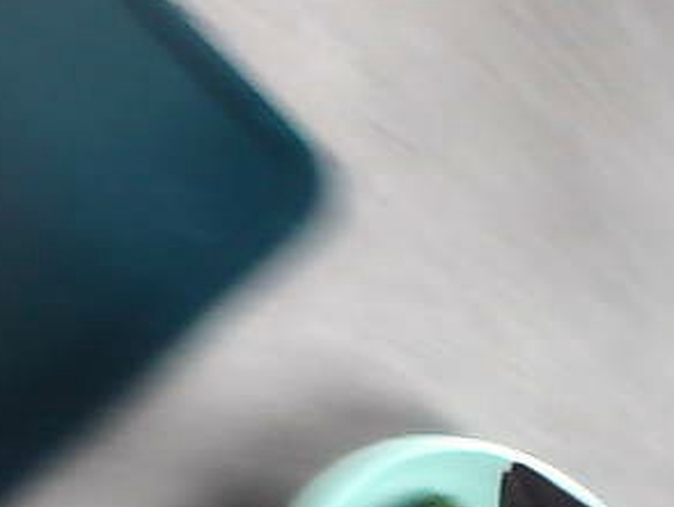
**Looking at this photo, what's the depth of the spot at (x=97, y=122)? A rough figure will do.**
Around 0.36 metres

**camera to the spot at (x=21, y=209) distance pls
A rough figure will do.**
Around 0.34 metres

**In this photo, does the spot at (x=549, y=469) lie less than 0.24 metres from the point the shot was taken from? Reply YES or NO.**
NO

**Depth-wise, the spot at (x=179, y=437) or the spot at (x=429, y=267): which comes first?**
The spot at (x=179, y=437)

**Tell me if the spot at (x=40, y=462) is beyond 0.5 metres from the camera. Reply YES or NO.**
NO

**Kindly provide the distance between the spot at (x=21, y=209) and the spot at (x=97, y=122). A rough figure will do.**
Around 0.04 metres

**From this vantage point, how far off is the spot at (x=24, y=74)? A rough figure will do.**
Around 0.36 metres

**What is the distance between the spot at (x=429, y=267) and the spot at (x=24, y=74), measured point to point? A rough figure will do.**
Around 0.16 metres

